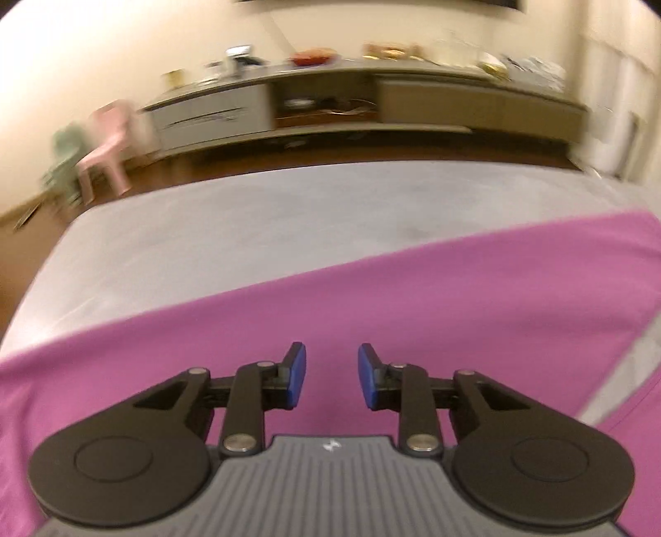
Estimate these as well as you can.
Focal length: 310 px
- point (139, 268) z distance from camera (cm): 28.5
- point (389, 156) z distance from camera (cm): 133.3
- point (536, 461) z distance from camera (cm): 4.7
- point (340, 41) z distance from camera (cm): 118.8
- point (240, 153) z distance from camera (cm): 148.7
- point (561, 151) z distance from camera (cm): 131.7
